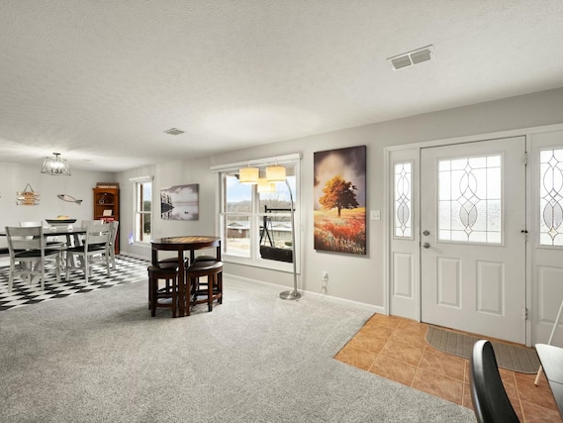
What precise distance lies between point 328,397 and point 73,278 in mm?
5065

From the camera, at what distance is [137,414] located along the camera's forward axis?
167 cm

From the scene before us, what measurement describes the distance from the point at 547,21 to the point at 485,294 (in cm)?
228

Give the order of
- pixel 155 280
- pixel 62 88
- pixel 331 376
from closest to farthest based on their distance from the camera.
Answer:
pixel 331 376 < pixel 62 88 < pixel 155 280

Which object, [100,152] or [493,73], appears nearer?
[493,73]

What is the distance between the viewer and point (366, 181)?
3.37 m

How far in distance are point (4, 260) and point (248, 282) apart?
19.2ft

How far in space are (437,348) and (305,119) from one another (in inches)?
107

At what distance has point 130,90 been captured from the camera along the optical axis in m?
2.49

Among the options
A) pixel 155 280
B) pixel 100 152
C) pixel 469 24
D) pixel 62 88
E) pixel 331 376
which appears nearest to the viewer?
pixel 469 24

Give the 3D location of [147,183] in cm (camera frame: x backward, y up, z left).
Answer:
(-697, 70, 335)

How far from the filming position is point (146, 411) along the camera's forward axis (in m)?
1.70

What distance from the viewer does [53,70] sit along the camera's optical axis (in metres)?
2.13

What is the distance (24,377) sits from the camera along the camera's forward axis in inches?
80.6

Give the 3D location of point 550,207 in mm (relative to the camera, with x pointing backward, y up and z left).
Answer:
(-2399, 36, -2409)

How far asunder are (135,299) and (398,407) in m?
3.43

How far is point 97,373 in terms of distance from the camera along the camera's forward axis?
2085 mm

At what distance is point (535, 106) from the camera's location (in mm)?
2441

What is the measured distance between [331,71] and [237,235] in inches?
136

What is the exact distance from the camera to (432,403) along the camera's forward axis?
5.76 feet

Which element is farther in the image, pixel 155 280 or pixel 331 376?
pixel 155 280

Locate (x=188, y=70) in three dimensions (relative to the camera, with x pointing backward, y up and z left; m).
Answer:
(-2.13, 1.09, 0.72)

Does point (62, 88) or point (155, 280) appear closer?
point (62, 88)
